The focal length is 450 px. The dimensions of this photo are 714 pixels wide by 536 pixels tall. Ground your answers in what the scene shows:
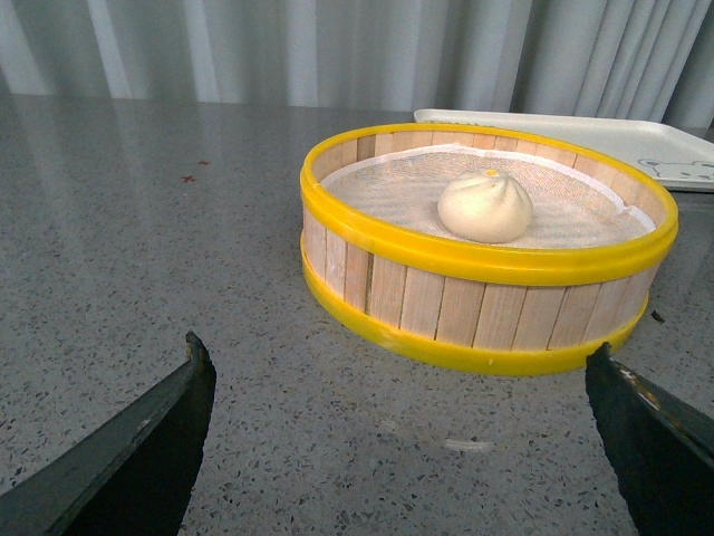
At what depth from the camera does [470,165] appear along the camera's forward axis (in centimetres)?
35.7

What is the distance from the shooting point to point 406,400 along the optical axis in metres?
0.19

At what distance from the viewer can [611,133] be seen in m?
0.66

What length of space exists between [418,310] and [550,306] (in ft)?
0.18

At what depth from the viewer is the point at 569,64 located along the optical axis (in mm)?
656

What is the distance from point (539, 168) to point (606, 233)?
9.2 centimetres

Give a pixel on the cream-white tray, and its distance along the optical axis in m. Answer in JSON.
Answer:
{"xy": [669, 139], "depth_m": 0.643}

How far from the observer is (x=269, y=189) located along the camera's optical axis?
398mm

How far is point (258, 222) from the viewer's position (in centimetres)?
33.9

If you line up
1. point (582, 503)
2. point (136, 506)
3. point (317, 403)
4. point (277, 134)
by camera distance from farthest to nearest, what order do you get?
point (277, 134)
point (317, 403)
point (582, 503)
point (136, 506)

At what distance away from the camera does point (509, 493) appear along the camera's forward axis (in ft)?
0.51

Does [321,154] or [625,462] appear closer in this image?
[625,462]

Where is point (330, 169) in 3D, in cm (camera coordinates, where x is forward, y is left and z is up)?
(29.6, 1.7, 7.0)

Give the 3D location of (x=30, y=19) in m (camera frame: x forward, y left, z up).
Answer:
(0.638, 0.470, 0.368)

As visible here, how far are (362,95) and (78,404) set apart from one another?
65.0 cm

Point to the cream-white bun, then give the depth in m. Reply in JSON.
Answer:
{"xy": [485, 206], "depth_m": 0.265}

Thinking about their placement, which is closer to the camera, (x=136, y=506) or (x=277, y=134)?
(x=136, y=506)

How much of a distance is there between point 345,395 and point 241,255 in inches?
5.53

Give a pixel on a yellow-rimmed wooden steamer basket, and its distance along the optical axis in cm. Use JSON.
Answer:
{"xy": [480, 303], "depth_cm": 18.8}

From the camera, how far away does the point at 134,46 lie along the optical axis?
659mm
